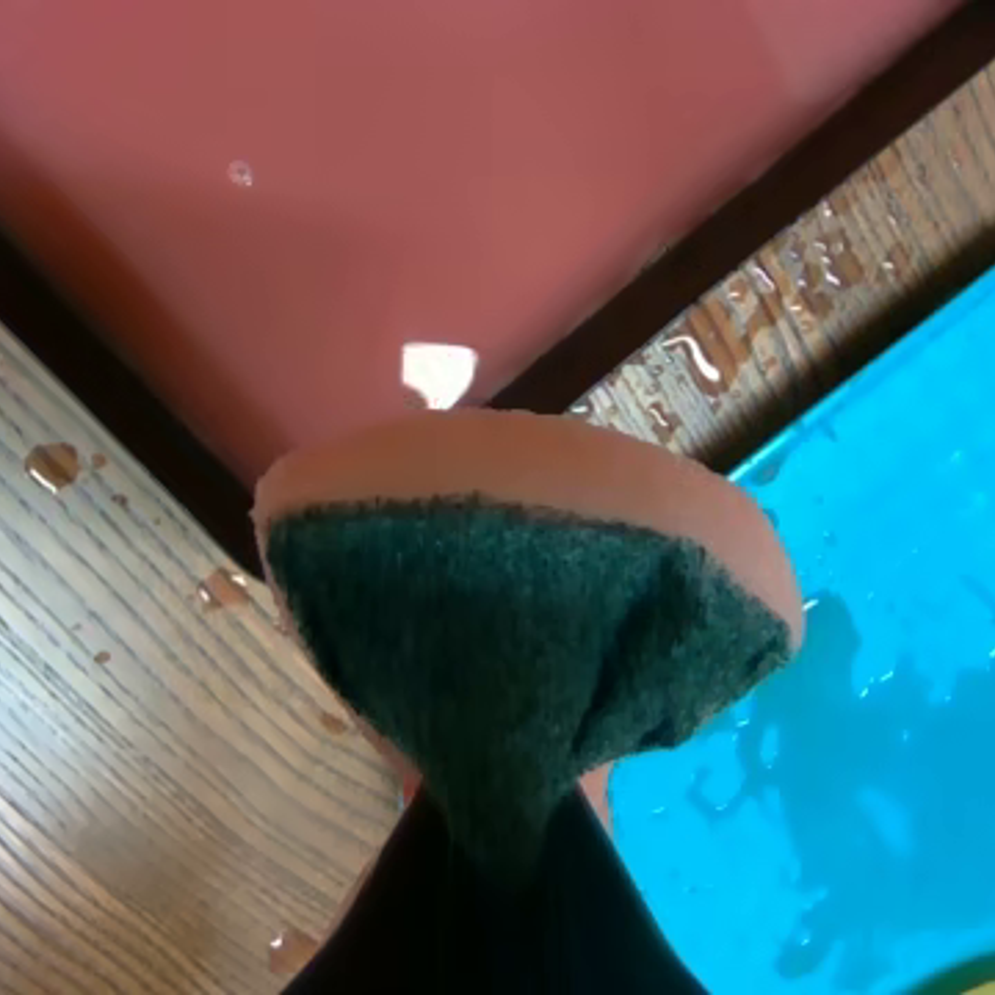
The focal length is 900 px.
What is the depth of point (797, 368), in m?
0.276
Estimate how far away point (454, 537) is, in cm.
7.5
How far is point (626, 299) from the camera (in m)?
0.248
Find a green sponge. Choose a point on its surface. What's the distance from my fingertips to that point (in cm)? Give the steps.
Where the fingertips would meet: at (485, 818), depth ≈ 9.5 cm
Green sponge: at (532, 637), depth ≈ 7.5 cm
Ahead = object depth - fingertip depth = 7.5 - 9.5 = -2.0 cm
Right of the fingertips ≈ 0.4 cm
Down from the fingertips ≈ -2.2 cm
Straight-line distance = √(ahead² + right² + down²) = √((-2.0)² + 0.4² + (-2.2)²) = 3.0 cm
